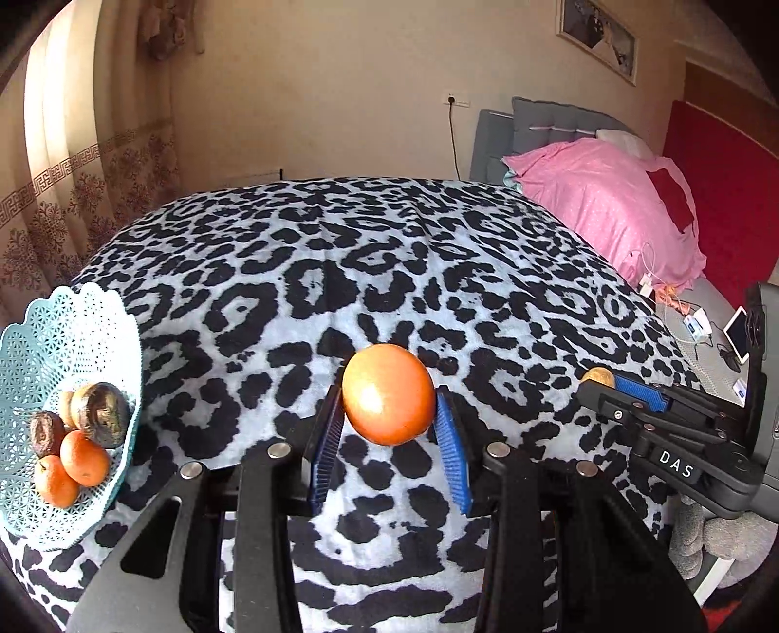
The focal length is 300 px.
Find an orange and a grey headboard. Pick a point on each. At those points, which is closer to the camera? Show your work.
Orange: pixel (388, 387), depth ≈ 10.6 cm
Grey headboard: pixel (536, 124), depth ≈ 126.6 cm
Depths: 10.6 < 126.6
Closer: orange
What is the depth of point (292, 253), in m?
0.288
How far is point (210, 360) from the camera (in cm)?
19.6
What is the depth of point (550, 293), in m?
0.291
